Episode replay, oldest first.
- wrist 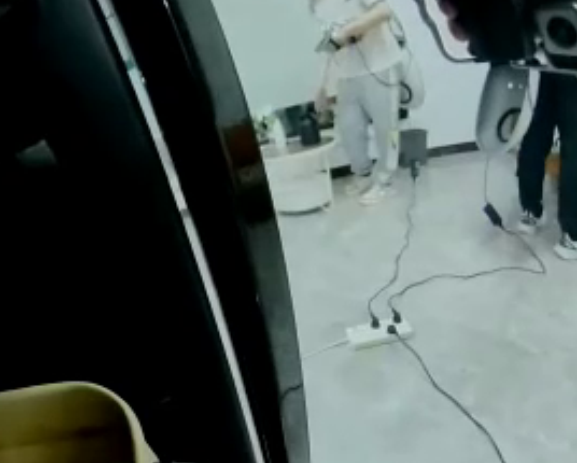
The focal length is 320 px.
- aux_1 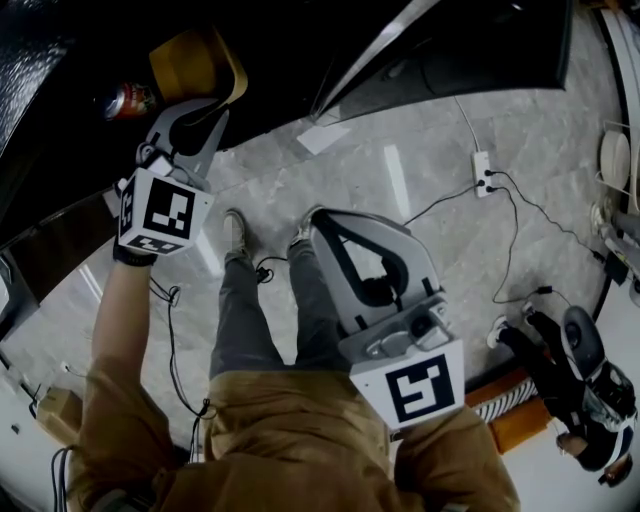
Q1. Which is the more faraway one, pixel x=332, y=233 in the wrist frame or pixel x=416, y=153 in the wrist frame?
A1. Pixel x=416, y=153 in the wrist frame.

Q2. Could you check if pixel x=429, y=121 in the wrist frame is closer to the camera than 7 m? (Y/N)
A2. Y.

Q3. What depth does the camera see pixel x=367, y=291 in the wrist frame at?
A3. 1.50 m.

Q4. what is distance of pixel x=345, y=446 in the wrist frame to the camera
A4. 0.82 m.

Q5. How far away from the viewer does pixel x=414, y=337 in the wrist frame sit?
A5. 1.20 m.

